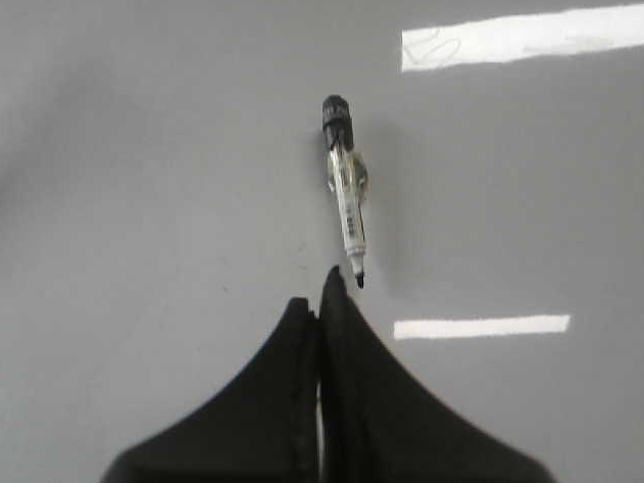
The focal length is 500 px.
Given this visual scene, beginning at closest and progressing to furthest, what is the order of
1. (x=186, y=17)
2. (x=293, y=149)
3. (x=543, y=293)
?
(x=543, y=293) → (x=293, y=149) → (x=186, y=17)

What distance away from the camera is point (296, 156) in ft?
1.254

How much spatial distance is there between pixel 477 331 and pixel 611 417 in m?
0.093

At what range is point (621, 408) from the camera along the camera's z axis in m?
0.320

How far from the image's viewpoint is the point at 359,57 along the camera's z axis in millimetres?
396

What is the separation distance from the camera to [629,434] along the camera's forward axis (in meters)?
0.315

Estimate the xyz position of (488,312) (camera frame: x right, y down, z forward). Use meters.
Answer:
(0.112, 0.048, 0.342)

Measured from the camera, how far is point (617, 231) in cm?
34.8

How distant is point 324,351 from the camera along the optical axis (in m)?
0.105

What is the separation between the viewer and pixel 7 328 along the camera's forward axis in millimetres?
370

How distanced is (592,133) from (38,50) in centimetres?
45.0

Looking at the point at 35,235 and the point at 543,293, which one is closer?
the point at 543,293

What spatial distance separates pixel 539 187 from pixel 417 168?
86 millimetres

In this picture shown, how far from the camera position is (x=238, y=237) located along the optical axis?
0.371m

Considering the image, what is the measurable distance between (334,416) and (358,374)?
0.057 feet

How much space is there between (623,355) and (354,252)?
0.600ft

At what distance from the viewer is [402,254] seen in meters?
0.357

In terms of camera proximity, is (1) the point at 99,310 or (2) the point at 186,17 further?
(2) the point at 186,17

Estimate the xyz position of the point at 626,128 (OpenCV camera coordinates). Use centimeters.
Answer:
(22.0, -8.2, 36.3)

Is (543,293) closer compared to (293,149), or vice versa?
(543,293)

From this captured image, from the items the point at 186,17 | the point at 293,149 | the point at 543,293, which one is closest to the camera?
the point at 543,293

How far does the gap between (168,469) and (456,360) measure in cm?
30.7

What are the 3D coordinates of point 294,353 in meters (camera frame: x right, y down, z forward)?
(-0.005, 0.019, 0.086)
